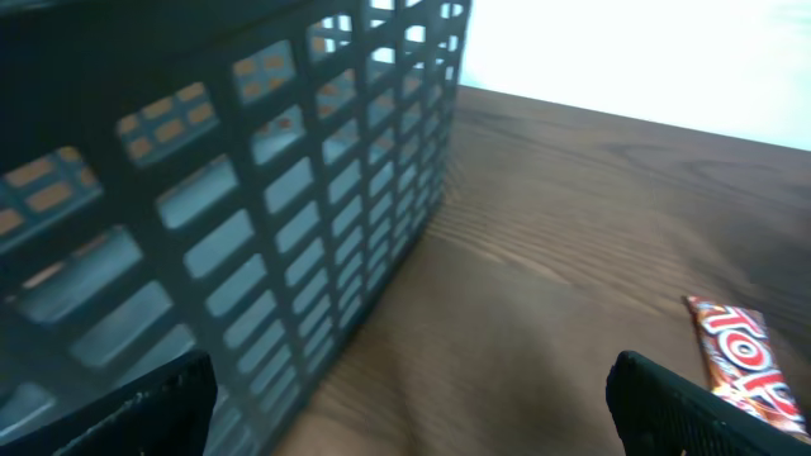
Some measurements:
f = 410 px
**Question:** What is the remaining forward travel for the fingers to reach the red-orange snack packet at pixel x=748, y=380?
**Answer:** 129 millimetres

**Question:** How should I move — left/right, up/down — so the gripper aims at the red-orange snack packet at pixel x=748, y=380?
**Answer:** Right: 228 millimetres, down: 138 millimetres

